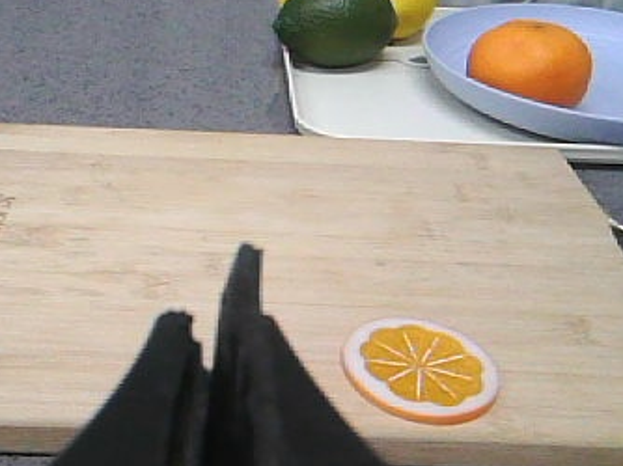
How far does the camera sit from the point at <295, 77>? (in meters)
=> Roughly 0.654 m.
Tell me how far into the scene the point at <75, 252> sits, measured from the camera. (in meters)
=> Roughly 0.407 m.
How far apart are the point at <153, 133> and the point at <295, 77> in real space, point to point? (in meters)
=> Roughly 0.166 m.
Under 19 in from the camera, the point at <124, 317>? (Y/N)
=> Y.
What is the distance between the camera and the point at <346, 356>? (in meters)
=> Roughly 0.359 m.
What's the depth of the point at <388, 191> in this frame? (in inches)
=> Roughly 19.1 in.
